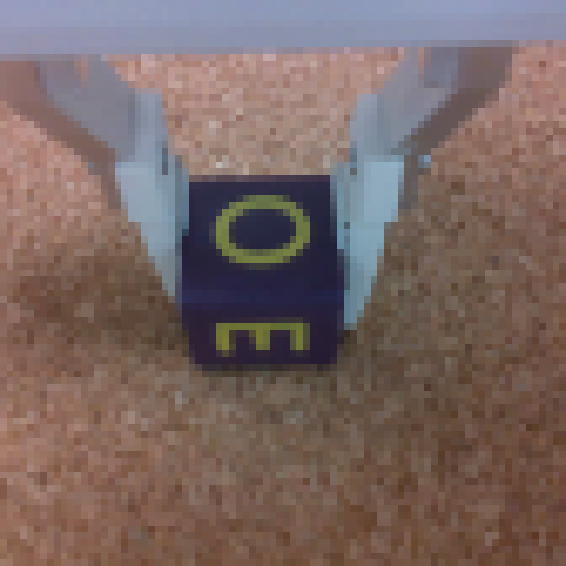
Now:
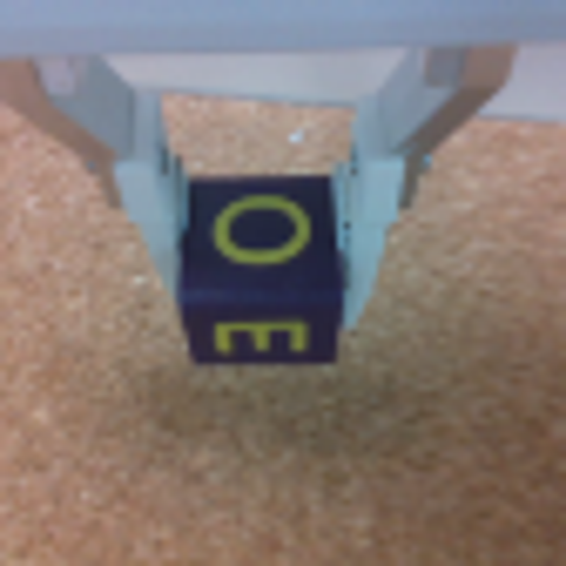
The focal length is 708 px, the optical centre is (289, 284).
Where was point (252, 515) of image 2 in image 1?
[333, 477]
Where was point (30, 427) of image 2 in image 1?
[67, 326]
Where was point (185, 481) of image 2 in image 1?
[250, 420]
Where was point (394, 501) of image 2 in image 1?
[527, 490]
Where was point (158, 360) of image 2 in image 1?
hidden
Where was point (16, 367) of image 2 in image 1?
[60, 251]
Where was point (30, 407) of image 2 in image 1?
[70, 301]
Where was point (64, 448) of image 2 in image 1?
[105, 356]
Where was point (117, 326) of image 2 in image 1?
hidden
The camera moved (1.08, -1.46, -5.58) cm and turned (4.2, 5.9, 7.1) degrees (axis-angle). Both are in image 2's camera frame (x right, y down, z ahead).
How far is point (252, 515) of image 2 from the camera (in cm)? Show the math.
In image 1: (333, 477)
Lens distortion: small
With the camera's turn undone = (333, 477) rotated by (-4.2, -5.9, -7.1) degrees = (288, 531)
Disparity in x = 288 - 252 = 36 px
Pixels from centre = 288 - 289 = -1 px
Depth = (focal length * move right - pixels from centre * move ahead) / disparity = (708 * 1.08 - (-1) * (-5.58)) / 36 = (764.64 - 5.58) / 36 = 759.06 / 36 = 21.1 cm
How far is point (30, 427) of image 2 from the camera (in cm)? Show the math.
In image 1: (67, 326)
Lens distortion: small
With the camera's turn undone = (67, 326) rotated by (-4.2, -5.9, -7.1) degrees = (-8, 414)
Disparity in x = -8 - 30 = -38 px
Pixels from centre = -8 - 289 = -297 px
Depth = (focal length * move right - pixels from centre * move ahead) / disparity = (708 * 1.08 - (-297) * (-5.58)) / (-38) = (764.64 - 1657.26) / (-38) = -892.62 / (-38) = 23.5 cm
